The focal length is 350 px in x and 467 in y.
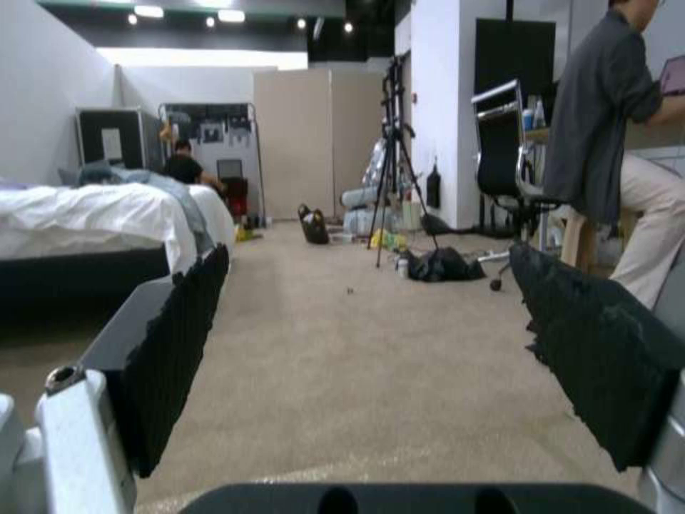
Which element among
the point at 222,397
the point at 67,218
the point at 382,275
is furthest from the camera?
the point at 382,275

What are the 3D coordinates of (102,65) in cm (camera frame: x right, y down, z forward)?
(-389.6, -232.8, 562.9)

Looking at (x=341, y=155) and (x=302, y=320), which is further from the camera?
(x=341, y=155)

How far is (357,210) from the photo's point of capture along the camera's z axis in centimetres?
425.6

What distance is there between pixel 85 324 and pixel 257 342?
3.304ft

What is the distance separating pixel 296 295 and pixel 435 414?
130.3 centimetres

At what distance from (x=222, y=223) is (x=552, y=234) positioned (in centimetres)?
280.3

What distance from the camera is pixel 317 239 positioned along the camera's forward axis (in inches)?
150.67

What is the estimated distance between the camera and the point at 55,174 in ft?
13.907

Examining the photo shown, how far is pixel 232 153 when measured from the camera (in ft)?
18.312

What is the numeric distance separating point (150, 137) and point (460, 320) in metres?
5.080

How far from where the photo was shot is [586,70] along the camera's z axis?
158.0cm

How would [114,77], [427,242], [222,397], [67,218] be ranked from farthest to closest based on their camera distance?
1. [114,77]
2. [427,242]
3. [67,218]
4. [222,397]

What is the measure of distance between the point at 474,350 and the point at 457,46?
3.145 metres

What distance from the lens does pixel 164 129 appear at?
201.22 inches

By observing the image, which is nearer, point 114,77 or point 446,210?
point 446,210

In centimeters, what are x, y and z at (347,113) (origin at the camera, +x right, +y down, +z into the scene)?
(9.2, -196.7, 640.1)

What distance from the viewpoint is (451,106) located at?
3970 millimetres

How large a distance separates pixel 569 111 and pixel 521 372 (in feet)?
3.267

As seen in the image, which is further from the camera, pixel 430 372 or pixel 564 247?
pixel 564 247

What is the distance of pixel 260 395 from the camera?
1245 millimetres

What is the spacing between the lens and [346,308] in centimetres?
202.2

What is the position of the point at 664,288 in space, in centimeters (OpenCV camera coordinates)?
(128.2, 9.6, 137.2)
